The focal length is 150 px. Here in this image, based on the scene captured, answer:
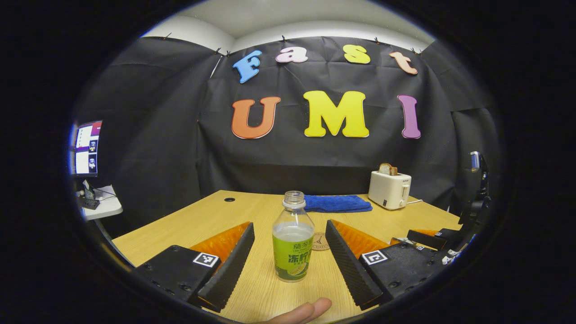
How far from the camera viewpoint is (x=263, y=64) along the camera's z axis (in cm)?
69.2

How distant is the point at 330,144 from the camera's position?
24.87 inches

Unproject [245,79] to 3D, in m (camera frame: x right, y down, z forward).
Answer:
(-0.269, -0.608, 0.723)

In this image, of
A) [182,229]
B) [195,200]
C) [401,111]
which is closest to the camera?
[182,229]

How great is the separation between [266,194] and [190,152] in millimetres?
524

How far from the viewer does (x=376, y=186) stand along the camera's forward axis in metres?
0.522

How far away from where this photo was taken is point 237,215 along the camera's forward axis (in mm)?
436

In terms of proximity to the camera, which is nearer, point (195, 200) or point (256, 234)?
point (256, 234)

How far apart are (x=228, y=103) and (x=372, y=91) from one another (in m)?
0.823

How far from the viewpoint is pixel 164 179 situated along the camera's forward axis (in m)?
0.548

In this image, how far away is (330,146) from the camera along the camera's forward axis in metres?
0.632

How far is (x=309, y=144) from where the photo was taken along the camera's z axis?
64.6cm

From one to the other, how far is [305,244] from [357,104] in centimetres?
72.0

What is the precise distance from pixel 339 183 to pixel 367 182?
153mm

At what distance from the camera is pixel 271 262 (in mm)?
220

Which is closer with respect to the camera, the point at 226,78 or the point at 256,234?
the point at 256,234

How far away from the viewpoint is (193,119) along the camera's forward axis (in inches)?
27.57

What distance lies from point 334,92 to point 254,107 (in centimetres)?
42.8

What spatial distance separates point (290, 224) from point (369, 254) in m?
0.103

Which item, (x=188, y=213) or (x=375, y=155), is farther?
(x=375, y=155)

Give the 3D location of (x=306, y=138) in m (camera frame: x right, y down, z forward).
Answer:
(0.084, -0.142, 0.648)

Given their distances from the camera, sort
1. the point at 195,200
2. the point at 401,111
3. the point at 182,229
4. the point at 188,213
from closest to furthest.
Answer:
the point at 182,229, the point at 188,213, the point at 401,111, the point at 195,200

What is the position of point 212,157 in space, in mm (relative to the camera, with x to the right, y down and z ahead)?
(-438, -50, 749)
